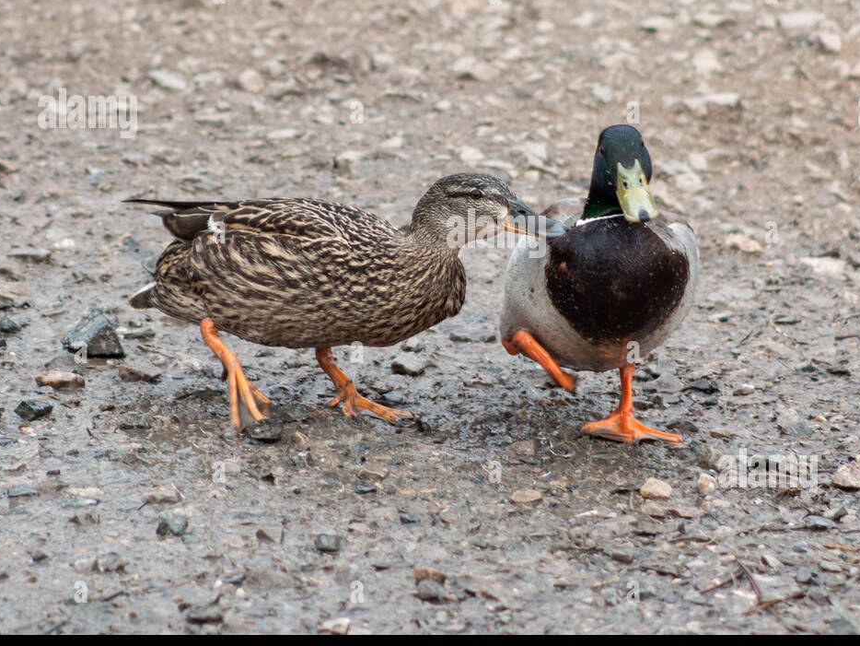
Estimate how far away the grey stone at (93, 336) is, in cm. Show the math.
Edges: (62, 342), (121, 342)
Actual size: about 26.4 cm
Apparent size = 121 - 62 = 59 px
Focal length: about 1170 px
Depth = focal length * actual size / apparent size = 1170 * 26.4 / 59 = 523.5 cm
